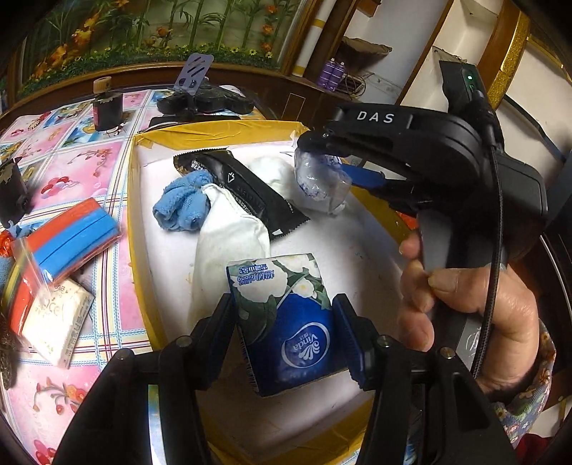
Point to the blue cloth.

(181, 207)

Give a pixel on a white pouch, and its distance along the optical axis in cm.

(229, 236), 14 centimetres

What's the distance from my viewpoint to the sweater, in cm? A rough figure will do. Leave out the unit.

not found

Determine whether point (221, 133) is positioned at a distance of less than 20 centimetres from the camera. Answer yes or no.

no

Is a blue tissue pack in the frame? Answer yes or no.

yes

Report the depth value at point (392, 344). Use cm. A rough figure will do. Leave out the unit.

7

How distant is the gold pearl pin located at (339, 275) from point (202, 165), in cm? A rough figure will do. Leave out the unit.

gold pearl pin not visible

